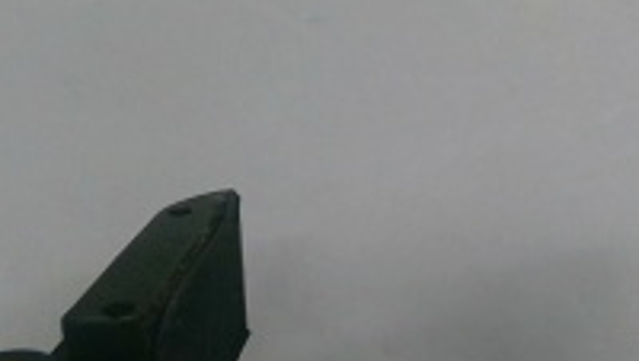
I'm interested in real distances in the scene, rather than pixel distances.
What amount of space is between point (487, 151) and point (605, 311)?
41 mm

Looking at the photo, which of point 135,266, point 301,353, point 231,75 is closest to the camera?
point 135,266

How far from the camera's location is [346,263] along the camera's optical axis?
12.5 centimetres

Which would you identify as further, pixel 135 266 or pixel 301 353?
pixel 301 353

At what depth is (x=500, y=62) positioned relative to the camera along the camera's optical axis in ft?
0.524

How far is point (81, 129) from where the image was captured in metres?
0.144

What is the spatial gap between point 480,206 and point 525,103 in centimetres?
3.2

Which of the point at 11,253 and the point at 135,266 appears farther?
the point at 11,253

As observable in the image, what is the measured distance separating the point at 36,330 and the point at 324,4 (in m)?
0.099

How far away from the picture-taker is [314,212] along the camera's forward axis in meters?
0.132

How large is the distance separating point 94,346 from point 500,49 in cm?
12.5

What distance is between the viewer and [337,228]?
12.9 centimetres

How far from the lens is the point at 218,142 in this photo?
142 millimetres

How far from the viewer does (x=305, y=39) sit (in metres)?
0.162

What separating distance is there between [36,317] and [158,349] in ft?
0.197

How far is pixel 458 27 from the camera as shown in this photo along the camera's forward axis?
167 millimetres

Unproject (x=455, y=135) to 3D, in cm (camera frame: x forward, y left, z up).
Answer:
(14.5, -2.9, 0.9)

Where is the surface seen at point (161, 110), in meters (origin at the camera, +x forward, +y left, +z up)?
(0.148, 0.032, 0.015)

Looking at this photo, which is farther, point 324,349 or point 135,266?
point 324,349

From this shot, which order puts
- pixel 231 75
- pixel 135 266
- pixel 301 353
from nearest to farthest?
pixel 135 266, pixel 301 353, pixel 231 75

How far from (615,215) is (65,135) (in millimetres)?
110

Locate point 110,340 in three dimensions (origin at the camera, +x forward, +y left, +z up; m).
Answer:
(0.066, 0.019, -0.015)

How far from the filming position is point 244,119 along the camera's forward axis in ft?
0.480
